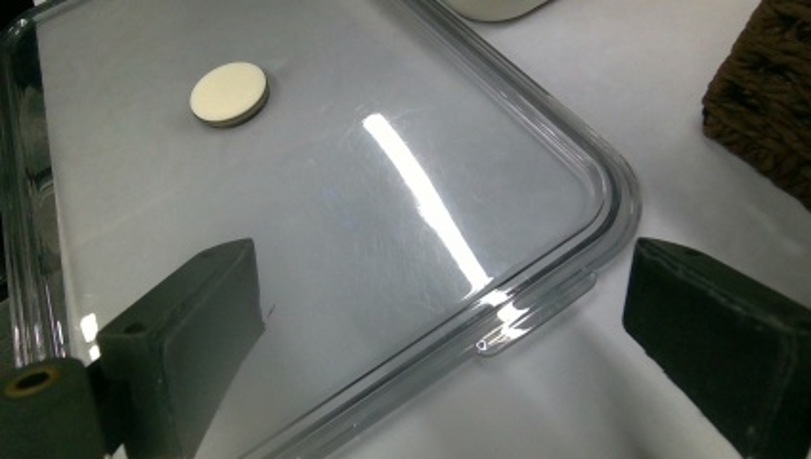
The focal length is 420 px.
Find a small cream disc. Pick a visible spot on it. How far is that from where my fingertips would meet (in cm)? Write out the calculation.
Where the fingertips would meet: pixel (437, 252), depth ≈ 11.2 cm
Small cream disc: pixel (228, 92), depth ≈ 18.1 cm
Forward = object depth - fingertip depth = 18.1 - 11.2 = 6.9 cm
Right of the fingertips ≈ -8.6 cm
Down from the fingertips ≈ -6.6 cm
Distance = sqrt(forward^2 + right^2 + down^2) = sqrt(6.9^2 + (-8.6)^2 + (-6.6)^2) = 12.9 cm
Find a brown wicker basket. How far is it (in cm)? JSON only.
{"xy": [758, 94], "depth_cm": 12.2}
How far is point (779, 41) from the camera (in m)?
0.110
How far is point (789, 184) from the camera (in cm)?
12.5
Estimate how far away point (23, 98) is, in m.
0.211
